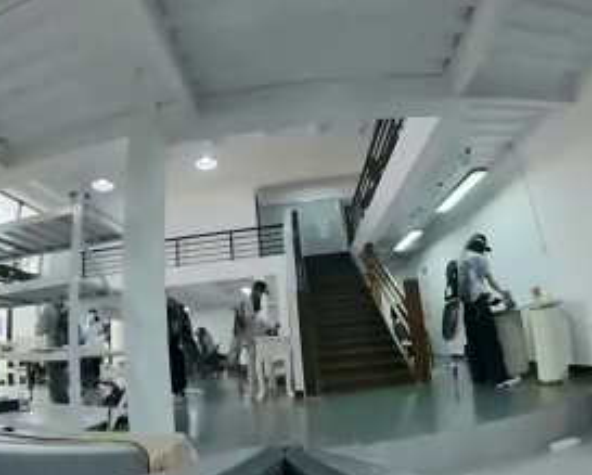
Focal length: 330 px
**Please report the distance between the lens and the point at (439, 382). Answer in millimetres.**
3306 millimetres, roughly.

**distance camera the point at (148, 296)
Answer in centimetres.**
Its depth is about 195.1 centimetres.

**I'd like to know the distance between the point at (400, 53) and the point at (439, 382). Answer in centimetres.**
Close to 326.3 centimetres.

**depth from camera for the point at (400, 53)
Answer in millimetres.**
2144 millimetres, roughly.

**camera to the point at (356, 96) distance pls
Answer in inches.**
About 91.7 inches from the camera.

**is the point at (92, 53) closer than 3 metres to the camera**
yes

